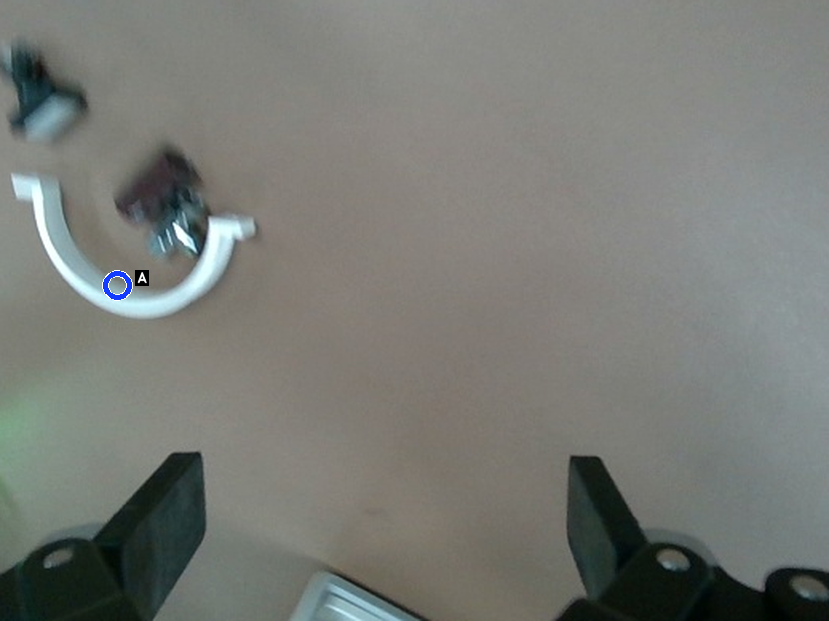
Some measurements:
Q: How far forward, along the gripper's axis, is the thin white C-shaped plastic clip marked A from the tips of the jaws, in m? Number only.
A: 0.357
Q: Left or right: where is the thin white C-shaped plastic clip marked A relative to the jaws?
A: left
